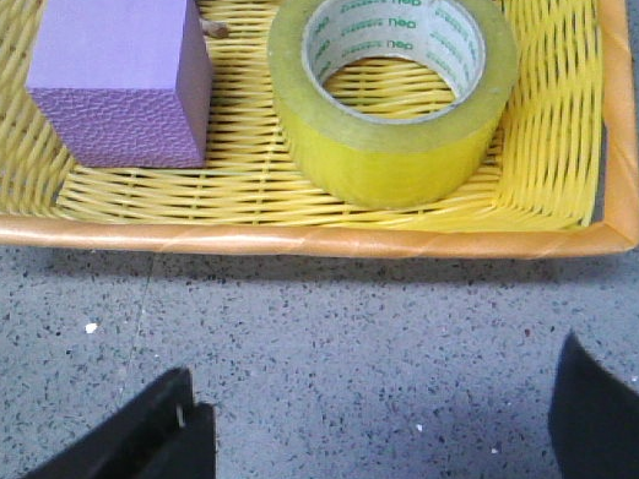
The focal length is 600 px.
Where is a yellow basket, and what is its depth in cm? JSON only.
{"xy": [525, 206], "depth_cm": 27.1}
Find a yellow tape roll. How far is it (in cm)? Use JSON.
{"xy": [416, 11], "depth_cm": 29.9}
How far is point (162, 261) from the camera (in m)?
0.289
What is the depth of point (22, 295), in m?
0.282
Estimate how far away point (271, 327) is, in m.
0.274
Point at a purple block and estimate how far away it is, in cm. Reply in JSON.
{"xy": [119, 75], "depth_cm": 24.6}
